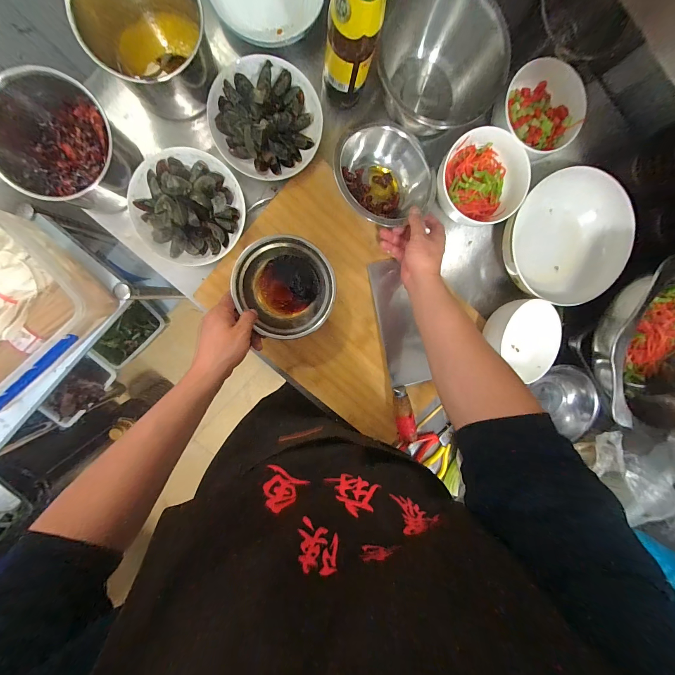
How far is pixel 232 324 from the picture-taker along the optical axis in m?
0.39

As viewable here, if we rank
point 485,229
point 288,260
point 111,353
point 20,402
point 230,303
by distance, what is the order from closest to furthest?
1. point 230,303
2. point 288,260
3. point 485,229
4. point 20,402
5. point 111,353

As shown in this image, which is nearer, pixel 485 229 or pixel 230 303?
pixel 230 303

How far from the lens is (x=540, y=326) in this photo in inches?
21.31

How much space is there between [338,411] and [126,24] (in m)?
0.66

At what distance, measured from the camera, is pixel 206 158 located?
47.9 centimetres

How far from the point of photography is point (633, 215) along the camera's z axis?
0.52 meters

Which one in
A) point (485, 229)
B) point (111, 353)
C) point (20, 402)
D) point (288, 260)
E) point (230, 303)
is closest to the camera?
point (230, 303)

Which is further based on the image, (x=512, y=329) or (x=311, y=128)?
(x=512, y=329)

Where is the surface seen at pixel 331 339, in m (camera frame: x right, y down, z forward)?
(-0.010, 0.003, 0.541)

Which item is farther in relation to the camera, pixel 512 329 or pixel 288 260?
pixel 512 329

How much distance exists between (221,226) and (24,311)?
1.608 ft

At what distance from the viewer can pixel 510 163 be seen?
1.660ft

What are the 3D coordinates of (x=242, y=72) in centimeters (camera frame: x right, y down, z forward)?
(-14.5, -40.5, 45.7)

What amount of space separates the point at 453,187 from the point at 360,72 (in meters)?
0.22

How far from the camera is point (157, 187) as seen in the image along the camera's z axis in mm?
474

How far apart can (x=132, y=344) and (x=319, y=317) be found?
0.76 m

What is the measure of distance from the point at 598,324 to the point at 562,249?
0.513 feet

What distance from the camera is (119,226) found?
50.9cm

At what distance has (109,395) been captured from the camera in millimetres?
1230

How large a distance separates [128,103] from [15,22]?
0.23m

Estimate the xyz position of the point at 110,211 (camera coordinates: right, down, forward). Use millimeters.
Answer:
(-376, -209, 496)

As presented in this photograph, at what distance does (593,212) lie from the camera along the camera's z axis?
53.8 centimetres
